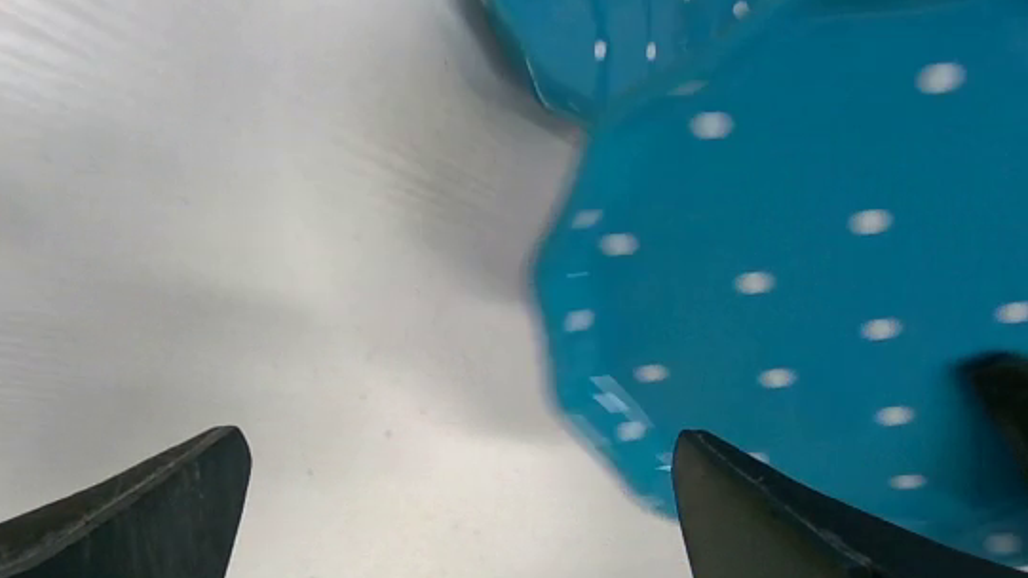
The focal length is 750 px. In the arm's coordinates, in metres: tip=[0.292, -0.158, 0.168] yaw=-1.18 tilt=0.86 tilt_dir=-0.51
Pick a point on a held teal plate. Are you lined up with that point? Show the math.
Held teal plate: pixel (838, 232)
Where the gripper would land if it went straight down: (178, 280)
Gap right in the picture ≈ 0.109 m
Gap up in the picture ≈ 0.030 m
Picture right, in the arm's axes = (cos(yaw), sin(yaw)) = (cos(-1.18), sin(-1.18)) = (0.381, -0.925)
Picture up, in the arm's axes = (-sin(yaw), cos(yaw)) = (0.925, 0.381)
Move = gap right × picture right + gap up × picture up = 0.109 × (0.381, -0.925) + 0.030 × (0.925, 0.381) = (0.069, -0.089) m
Target = tip + move = (0.292, -0.158) + (0.069, -0.089) = (0.361, -0.247) m
Length of the move = √(0.069² + (-0.089)²) = 0.113 m
Lined up (within 0.02 m)? 0.113 ≥ 0.02, so no
